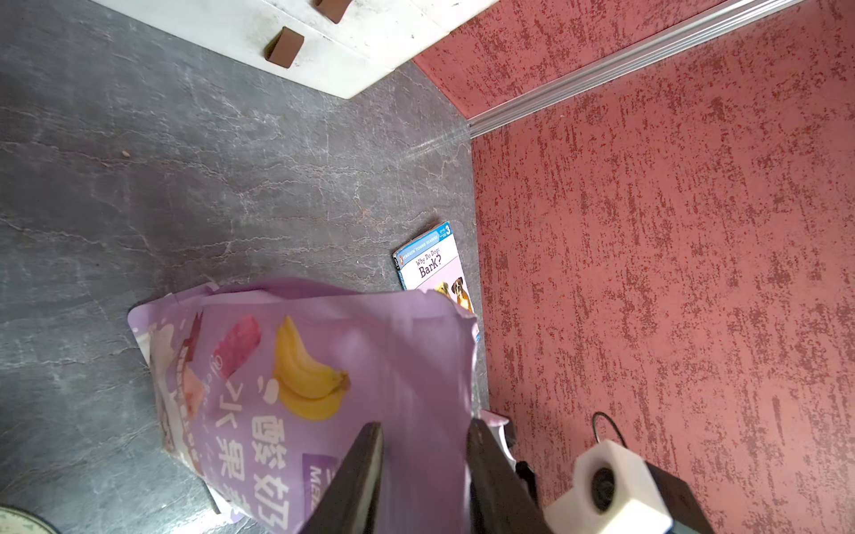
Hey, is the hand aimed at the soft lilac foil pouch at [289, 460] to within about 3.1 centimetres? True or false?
false

